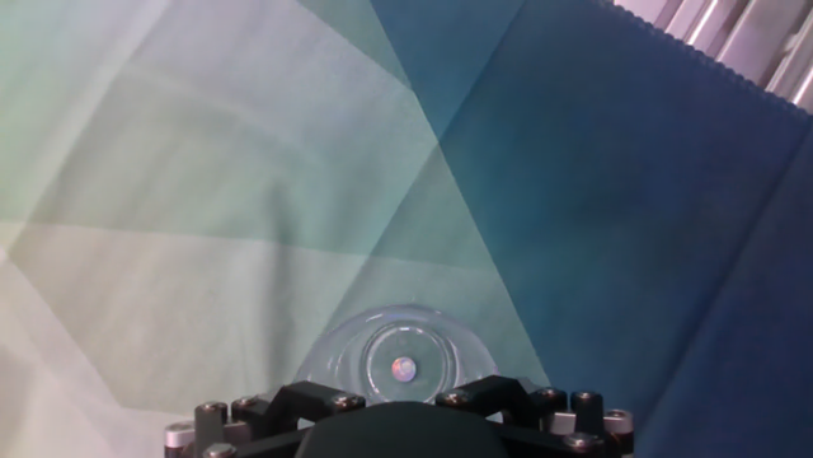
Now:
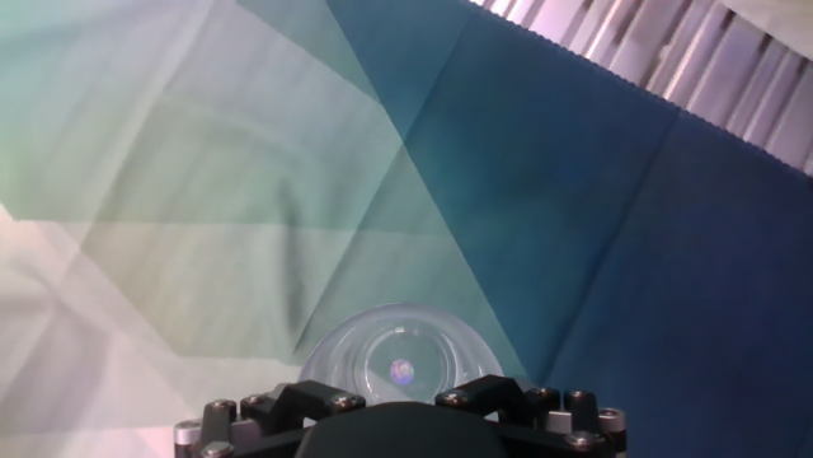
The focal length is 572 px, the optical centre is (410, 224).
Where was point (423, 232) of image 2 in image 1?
[457, 263]
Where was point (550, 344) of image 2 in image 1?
hidden
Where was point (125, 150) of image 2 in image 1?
[76, 132]
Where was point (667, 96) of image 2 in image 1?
[796, 100]
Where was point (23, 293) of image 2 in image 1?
out of view
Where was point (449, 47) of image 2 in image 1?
[505, 21]
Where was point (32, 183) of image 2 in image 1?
out of view
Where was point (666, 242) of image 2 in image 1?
[788, 298]
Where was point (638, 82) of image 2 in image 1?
[757, 79]
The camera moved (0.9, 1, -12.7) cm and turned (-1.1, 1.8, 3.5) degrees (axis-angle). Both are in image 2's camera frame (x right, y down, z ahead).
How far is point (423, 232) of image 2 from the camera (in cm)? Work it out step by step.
In image 1: (457, 263)
Lens distortion: small
Without the rotation = (457, 263) rotated by (1.1, -1.8, -3.5) degrees = (441, 250)
Shift in x = 441 - 423 = 18 px
Pixels from centre = 441 - 410 = 31 px
Depth = (focal length * move right - pixels from centre * move ahead) / shift = (572 * 0.9 - 31 * (-12.7)) / 18 = (514.8 - (-393.7)) / 18 = 908.5 / 18 = 50.5 cm
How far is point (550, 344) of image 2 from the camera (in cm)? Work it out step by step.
In image 1: hidden, so can't triangulate
Estimated depth ≈ 49.9 cm
